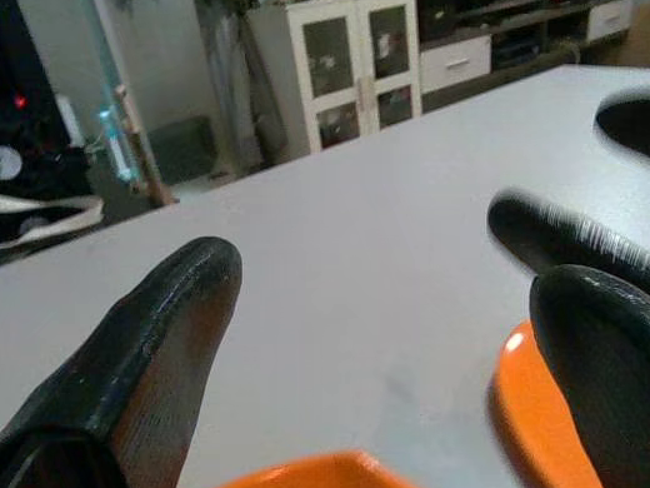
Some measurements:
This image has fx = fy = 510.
Input: Which is closer: the surface at (176, 334), the surface at (463, 411)?
Output: The surface at (176, 334)
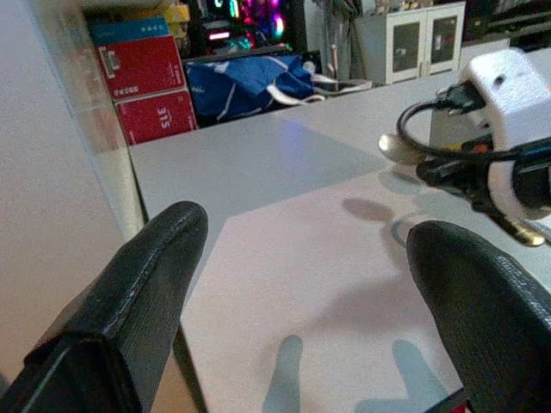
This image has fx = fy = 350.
Input: Which is closer: the surface at (244, 121), the surface at (345, 280)?
Output: The surface at (345, 280)
